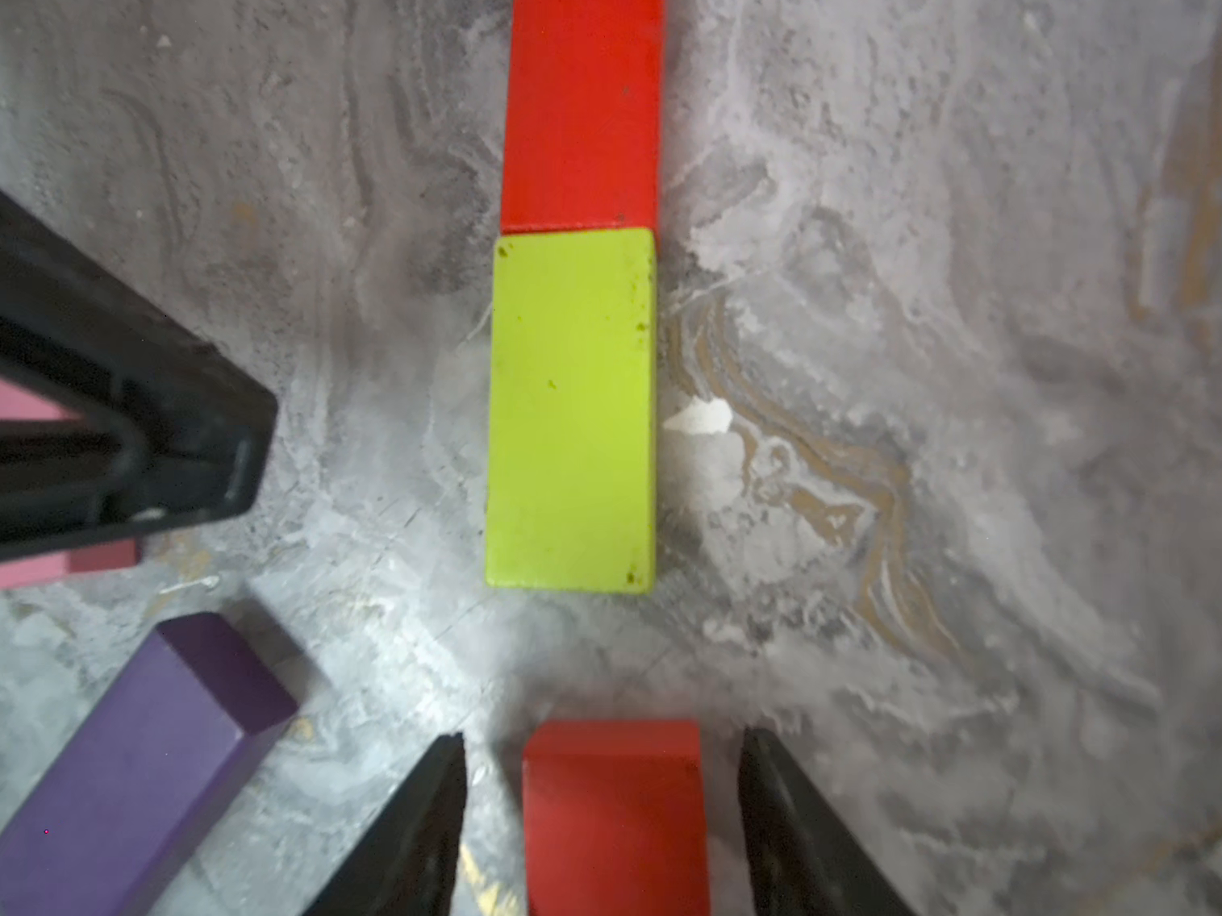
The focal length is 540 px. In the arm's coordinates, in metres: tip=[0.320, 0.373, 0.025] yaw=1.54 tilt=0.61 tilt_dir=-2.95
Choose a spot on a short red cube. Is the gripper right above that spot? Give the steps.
Short red cube: at (614, 825)
Going straight down, the gripper lands at: (612, 765)
Error right in the picture: about 0.001 m
Error up in the picture: about -0.006 m
Picture right, in the arm's axes = (cos(yaw), sin(yaw)) = (cos(1.54), sin(1.54)) = (0.031, 1.000)
Picture up, in the arm's axes = (-sin(yaw), cos(yaw)) = (-1.000, 0.031)
Move = error right * picture right + error up * picture up = 0.001 * (0.031, 1.000) + (-0.006) * (-1.000, 0.031) = (0.006, 0.001) m
Target = tip + move = (0.320, 0.373) + (0.006, 0.001) = (0.326, 0.374) m
Distance to move = sqrt(0.006^2 + 0.001^2) = 0.006 m
Lined up (within 0.02 m)? 0.006 < 0.02, so yes
